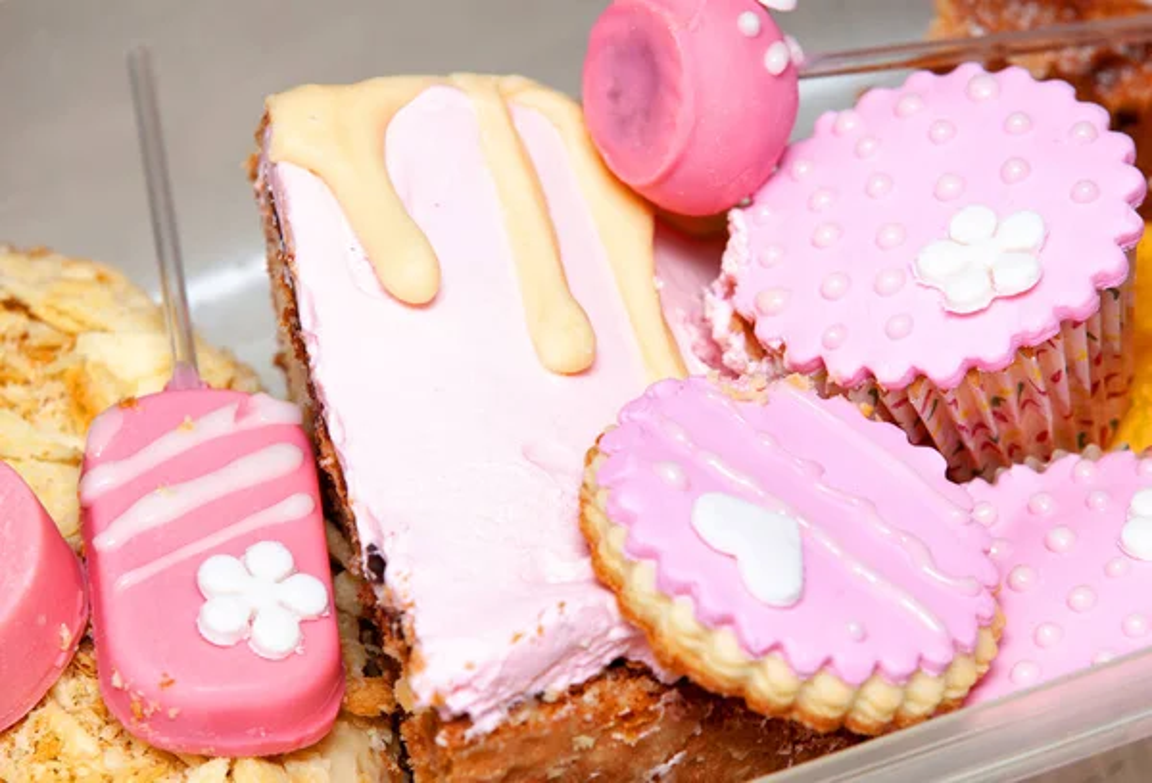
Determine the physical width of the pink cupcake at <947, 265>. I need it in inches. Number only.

2.5

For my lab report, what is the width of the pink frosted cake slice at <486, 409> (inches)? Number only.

2.4

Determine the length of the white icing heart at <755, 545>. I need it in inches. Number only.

0.7

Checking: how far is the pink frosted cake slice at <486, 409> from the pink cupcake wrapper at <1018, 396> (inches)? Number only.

3.4

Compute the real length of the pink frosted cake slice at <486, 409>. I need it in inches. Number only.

4.3

